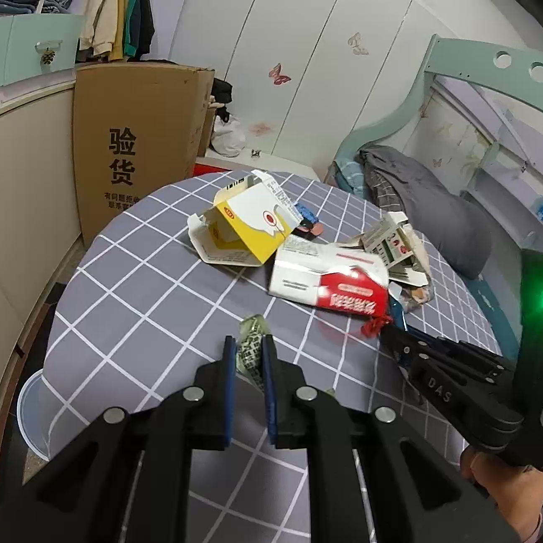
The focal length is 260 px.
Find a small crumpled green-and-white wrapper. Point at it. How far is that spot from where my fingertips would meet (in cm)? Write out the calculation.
Where the fingertips would meet: pixel (245, 346), depth ≈ 13.1 cm
Small crumpled green-and-white wrapper: pixel (250, 336), depth ≈ 13.3 cm
Forward = object depth − fingertip depth = 13.3 − 13.1 = 0.2 cm
Right of the fingertips ≈ 0.3 cm
Down from the fingertips ≈ -0.5 cm
Straight-line distance = √(forward² + right² + down²) = √(0.2² + 0.3² + (-0.5)²) = 0.6 cm
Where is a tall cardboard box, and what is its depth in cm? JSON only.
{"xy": [135, 138], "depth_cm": 69.6}
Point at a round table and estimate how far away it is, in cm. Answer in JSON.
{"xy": [144, 300], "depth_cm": 16.6}
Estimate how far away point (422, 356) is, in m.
0.13
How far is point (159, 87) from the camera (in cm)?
57.8
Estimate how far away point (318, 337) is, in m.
0.19
